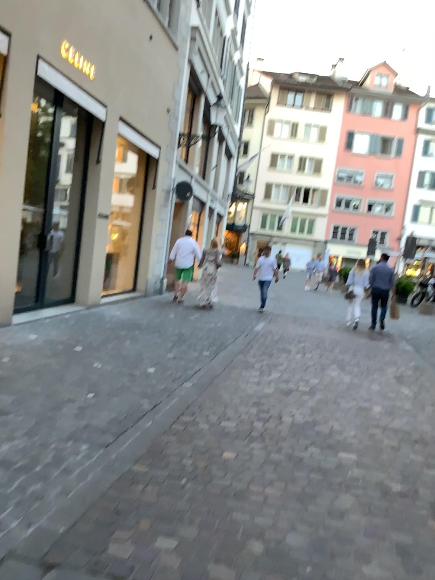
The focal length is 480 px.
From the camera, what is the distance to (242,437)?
3600mm

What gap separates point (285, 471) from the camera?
311 centimetres

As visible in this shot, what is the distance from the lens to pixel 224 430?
3684 millimetres

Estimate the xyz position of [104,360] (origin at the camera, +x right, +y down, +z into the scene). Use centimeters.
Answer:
(-110, 75, 472)

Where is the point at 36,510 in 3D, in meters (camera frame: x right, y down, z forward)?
(-0.89, 1.12, 2.39)

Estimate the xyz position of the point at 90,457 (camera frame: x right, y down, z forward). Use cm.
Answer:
(-78, 108, 299)

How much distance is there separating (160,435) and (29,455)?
0.91m

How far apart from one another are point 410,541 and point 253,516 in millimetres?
790

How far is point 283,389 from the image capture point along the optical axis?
4703 millimetres

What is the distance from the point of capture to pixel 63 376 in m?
4.19

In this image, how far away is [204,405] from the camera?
410 centimetres

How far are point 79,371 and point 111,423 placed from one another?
0.98m

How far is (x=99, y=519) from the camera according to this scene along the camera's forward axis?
236 centimetres

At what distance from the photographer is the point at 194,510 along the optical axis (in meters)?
2.51

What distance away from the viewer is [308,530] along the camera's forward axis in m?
2.45
